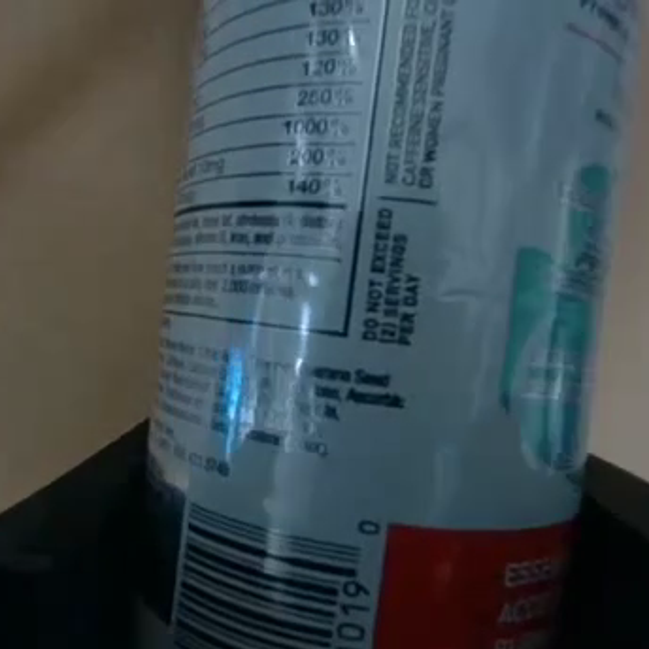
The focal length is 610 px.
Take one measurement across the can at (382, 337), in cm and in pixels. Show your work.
Physical size ~ 5.2 cm
Edge pixels: (166, 313), (594, 362)
Apparent size = sqrt((594 - 166)**2 + (362 - 313)**2) = 431 px
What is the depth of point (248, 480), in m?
0.066
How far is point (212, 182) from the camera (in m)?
0.072
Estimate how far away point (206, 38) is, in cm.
7.6
